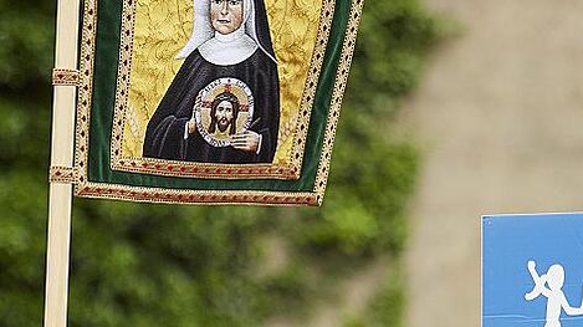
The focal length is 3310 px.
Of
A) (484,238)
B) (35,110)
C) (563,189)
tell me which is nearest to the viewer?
(484,238)

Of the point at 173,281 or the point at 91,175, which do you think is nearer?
the point at 91,175

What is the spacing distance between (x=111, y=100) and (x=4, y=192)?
20.3 ft

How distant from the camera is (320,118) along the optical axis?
6.43m

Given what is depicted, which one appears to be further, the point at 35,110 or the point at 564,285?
the point at 35,110

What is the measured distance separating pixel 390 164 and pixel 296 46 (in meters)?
7.92

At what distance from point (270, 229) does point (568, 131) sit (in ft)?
7.02

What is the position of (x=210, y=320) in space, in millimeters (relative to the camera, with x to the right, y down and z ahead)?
(-325, 629, 13305)

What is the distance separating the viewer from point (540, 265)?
5.87 meters

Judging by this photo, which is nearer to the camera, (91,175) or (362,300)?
(91,175)

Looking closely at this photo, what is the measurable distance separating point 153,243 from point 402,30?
188 centimetres

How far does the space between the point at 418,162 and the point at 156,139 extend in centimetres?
823

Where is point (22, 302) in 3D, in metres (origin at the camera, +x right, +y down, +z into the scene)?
(-0.99, 0.51, 12.22)

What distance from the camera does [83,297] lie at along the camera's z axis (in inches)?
497

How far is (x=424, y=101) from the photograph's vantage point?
14.6m

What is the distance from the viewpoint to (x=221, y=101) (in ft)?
20.3

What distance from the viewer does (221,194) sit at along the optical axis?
6312 millimetres

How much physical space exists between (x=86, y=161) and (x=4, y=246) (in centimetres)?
607

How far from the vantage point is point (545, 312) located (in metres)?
5.86

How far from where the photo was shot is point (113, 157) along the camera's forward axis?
609 cm

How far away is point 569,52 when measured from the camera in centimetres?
1533

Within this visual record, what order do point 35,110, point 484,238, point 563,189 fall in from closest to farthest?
point 484,238, point 35,110, point 563,189

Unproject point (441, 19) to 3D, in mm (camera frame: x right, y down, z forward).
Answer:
(663, -635, 14576)
